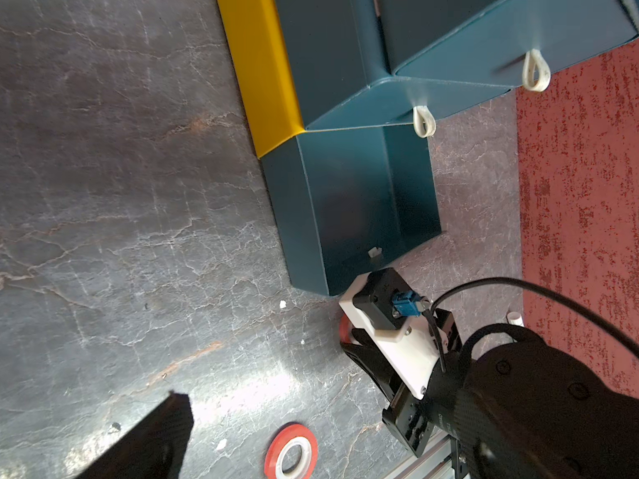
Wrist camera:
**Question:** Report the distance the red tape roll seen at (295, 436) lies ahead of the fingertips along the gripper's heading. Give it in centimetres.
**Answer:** Roughly 10 cm ahead of the tips.

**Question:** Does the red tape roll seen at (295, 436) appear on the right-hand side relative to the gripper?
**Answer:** No

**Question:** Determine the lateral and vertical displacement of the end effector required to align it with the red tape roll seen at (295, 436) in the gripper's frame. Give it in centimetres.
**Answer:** The gripper should go 3 cm to the left and 18 cm down.

